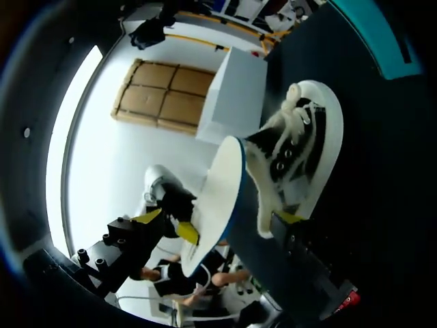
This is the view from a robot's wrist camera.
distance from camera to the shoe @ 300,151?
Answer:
15 cm
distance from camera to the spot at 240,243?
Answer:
34 cm
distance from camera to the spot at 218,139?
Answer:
60 cm
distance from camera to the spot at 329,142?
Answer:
14 cm
